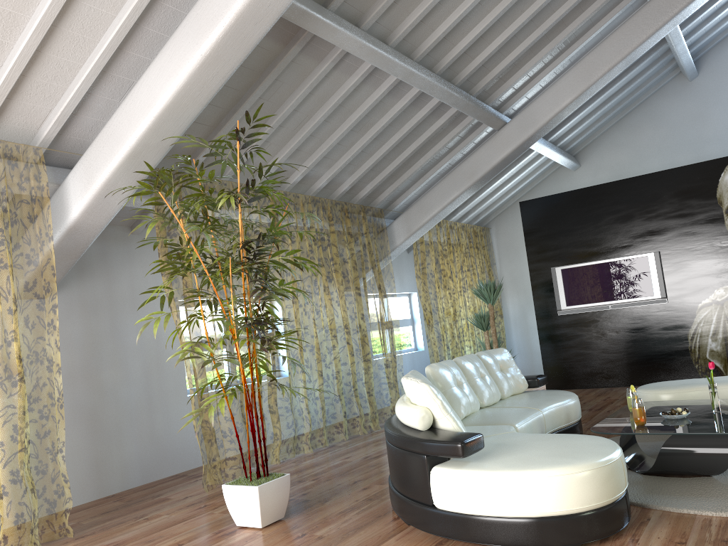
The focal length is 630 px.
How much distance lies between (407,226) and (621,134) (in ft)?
13.4

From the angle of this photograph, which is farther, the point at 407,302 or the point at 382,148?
the point at 407,302

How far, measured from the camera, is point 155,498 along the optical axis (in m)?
4.91

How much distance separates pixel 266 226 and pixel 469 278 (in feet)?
41.0

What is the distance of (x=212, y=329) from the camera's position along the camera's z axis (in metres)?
9.58

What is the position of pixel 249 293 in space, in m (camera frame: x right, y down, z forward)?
(-0.72, 0.13, 3.97)

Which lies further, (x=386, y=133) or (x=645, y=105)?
(x=645, y=105)

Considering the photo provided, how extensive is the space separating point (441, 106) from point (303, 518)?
4486 millimetres

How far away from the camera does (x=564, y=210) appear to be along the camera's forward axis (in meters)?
8.40

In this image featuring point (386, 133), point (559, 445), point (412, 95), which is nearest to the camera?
point (559, 445)

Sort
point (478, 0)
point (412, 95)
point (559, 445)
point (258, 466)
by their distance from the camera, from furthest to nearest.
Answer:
point (412, 95) → point (478, 0) → point (258, 466) → point (559, 445)

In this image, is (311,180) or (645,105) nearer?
(311,180)

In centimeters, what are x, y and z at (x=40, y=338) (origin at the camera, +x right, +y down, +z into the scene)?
(-463, 93, 903)

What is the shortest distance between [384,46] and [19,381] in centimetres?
1072

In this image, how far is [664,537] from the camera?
2867mm

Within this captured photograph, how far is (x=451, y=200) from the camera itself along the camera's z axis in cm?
756

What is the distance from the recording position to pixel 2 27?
3525 millimetres

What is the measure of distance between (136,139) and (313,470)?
2.94 meters

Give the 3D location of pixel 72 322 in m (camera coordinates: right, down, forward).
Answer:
(-2.38, 0.40, 5.16)

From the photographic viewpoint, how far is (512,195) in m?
10.3

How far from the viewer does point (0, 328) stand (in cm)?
875

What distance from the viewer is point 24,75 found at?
3.86 meters

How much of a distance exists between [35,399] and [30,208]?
2.77m
